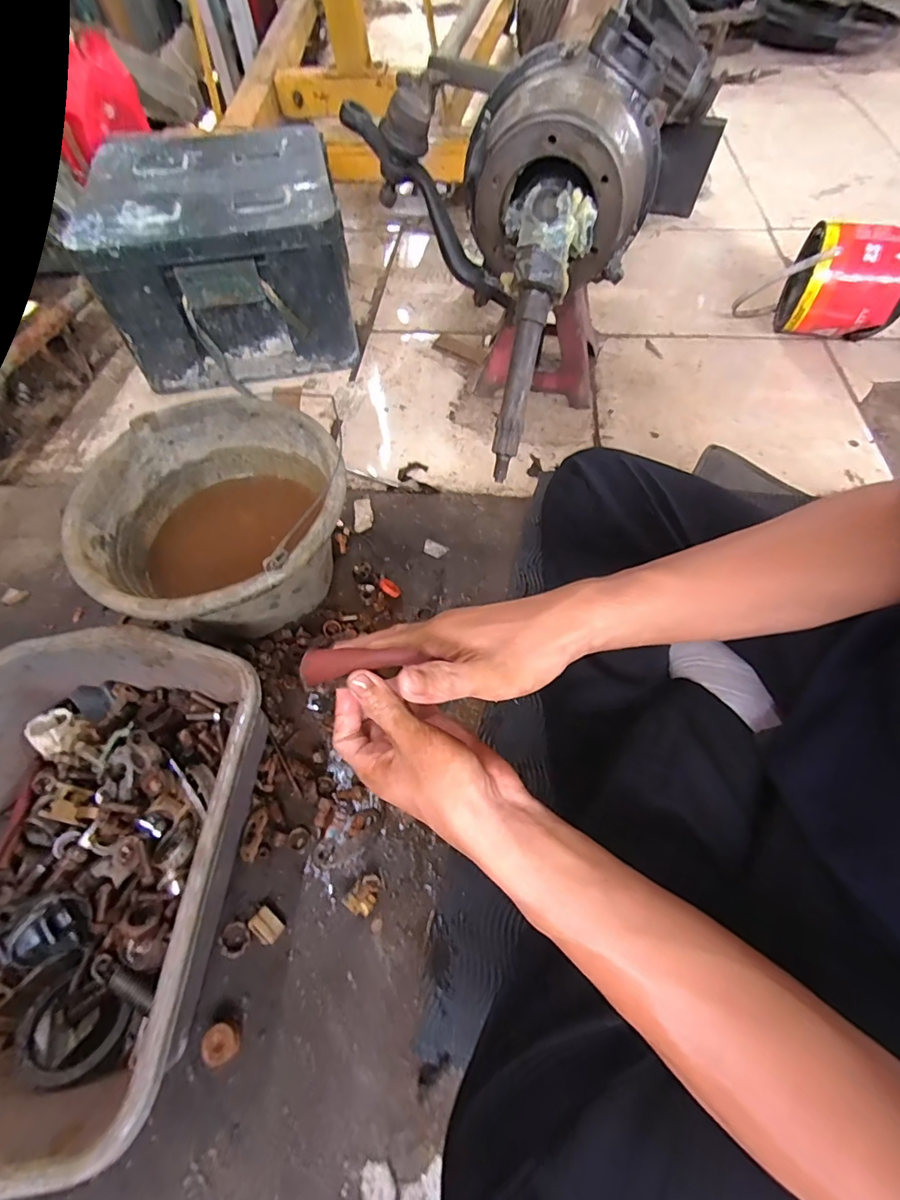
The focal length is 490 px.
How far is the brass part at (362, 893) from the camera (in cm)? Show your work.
Endpoints: (379, 876), (351, 913)
Physical span ≈ 4.2 cm
Span in pixels = sqrt((379 - 351)^2 + (913 - 876)^2) = 46 px
Distance = focal length * physical span / span in pixels = 490 * 4.2 / 46 = 44.7 cm
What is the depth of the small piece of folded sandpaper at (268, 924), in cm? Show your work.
Endpoints: (252, 913), (279, 939)
Physical span ≈ 3.2 cm
Span in pixels = sqrt((279 - 252)^2 + (939 - 913)^2) = 37 px
Distance = focal length * physical span / span in pixels = 490 * 3.2 / 37 = 42.4 cm
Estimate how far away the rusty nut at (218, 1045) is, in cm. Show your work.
Endpoints: (219, 1021), (219, 1068)
Physical span ≈ 3.8 cm
Span in pixels = 1068 - 1021 = 47 px
Distance = focal length * physical span / span in pixels = 490 * 3.8 / 47 = 39.6 cm
